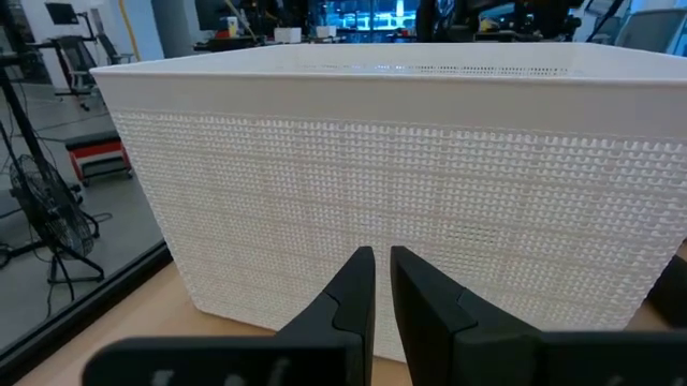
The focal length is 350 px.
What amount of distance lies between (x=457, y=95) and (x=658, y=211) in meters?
0.104

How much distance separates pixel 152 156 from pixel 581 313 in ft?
0.912

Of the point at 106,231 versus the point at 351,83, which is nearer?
the point at 351,83

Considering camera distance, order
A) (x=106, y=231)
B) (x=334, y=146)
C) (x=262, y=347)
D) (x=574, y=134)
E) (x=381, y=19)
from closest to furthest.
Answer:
(x=262, y=347) < (x=574, y=134) < (x=334, y=146) < (x=106, y=231) < (x=381, y=19)

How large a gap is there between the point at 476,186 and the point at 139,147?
8.32 inches

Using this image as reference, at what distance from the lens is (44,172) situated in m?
1.615

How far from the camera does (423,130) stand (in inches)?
6.56

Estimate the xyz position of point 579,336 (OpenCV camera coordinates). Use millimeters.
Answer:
(23, 14, 34)

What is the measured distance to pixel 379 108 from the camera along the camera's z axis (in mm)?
167

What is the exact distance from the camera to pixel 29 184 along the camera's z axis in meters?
1.480

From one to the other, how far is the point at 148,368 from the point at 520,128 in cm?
16.1

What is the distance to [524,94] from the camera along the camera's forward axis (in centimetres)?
14.6

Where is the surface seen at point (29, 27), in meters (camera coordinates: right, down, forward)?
(-3.511, -1.876, 3.823)

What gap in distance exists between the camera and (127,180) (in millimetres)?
2516

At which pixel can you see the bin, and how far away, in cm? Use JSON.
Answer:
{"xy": [408, 183], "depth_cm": 18.3}

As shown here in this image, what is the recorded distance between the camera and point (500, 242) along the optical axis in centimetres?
18.5

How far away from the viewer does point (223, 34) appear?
3605mm

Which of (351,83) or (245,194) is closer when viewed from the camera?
(351,83)
